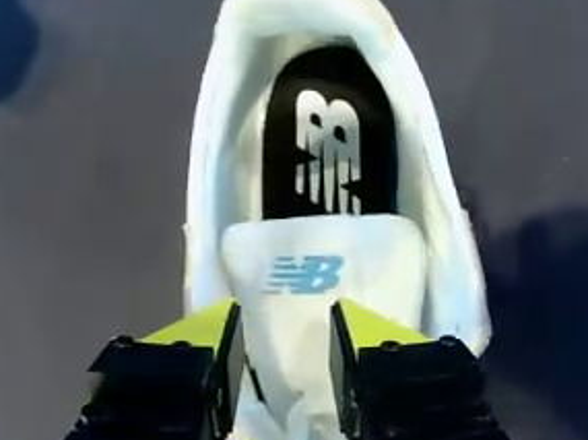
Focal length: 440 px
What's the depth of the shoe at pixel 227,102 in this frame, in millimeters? Somewhere near 144 mm.
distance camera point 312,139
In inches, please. 6.9 in from the camera.
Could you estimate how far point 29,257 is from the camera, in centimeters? Maybe 25.3 cm.
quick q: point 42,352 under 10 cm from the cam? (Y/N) N
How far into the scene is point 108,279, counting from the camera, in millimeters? Point 108,279 sits about 245 mm away.
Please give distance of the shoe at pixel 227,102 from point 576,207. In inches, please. 7.6 in or so.
